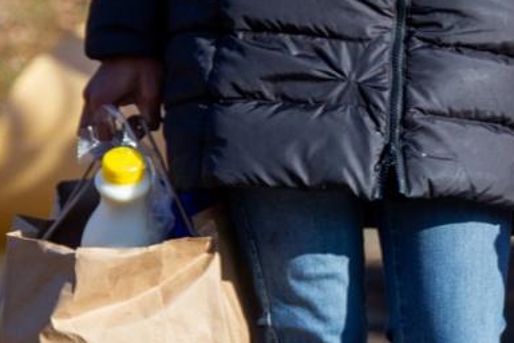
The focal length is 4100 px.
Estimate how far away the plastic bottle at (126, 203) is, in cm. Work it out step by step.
Edges: (121, 144), (121, 249)
True size ≈ 14.1 cm
Size in pixels = 249 − 144 = 105 px
Distance from the camera = focal length × true size / size in pixels = 4100 × 14.1 / 105 = 550.6 cm
